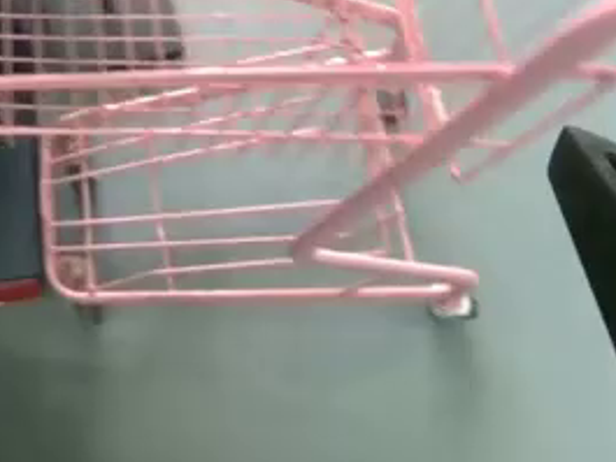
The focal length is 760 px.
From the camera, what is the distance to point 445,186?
1257mm

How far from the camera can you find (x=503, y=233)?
1.26m

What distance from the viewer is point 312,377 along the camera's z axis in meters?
1.16

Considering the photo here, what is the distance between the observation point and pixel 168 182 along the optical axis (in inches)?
46.88

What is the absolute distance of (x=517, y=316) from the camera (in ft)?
4.04

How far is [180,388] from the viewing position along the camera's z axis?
3.688ft

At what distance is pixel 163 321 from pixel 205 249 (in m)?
0.12

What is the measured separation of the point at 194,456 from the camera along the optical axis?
1.10 m

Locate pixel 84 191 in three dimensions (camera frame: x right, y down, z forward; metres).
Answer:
(-0.334, -0.058, 1.111)

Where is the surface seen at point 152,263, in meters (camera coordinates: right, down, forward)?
(-0.234, 0.049, 1.128)

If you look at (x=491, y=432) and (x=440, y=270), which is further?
(x=491, y=432)

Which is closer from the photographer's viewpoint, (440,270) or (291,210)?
(440,270)

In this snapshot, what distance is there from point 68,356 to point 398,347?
0.49 meters

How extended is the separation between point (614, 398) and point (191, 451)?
628 mm

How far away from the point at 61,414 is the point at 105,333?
0.13m

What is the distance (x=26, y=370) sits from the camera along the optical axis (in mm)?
1093
